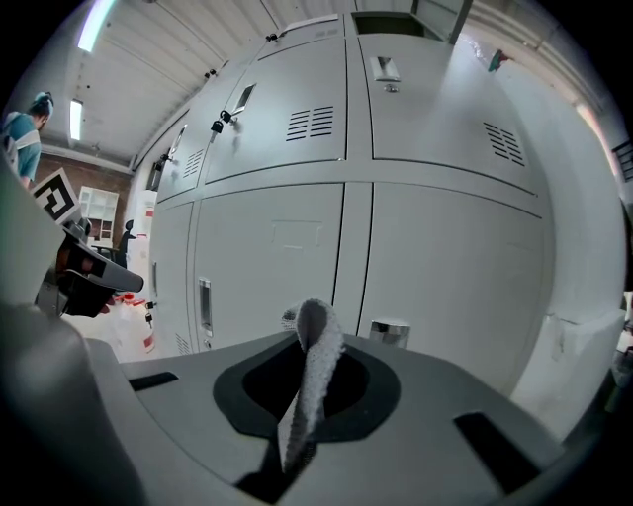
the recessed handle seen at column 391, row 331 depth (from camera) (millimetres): 140
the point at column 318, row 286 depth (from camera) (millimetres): 165
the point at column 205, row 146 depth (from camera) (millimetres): 244
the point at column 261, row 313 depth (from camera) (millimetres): 189
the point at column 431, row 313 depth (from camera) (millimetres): 127
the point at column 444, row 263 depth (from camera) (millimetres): 125
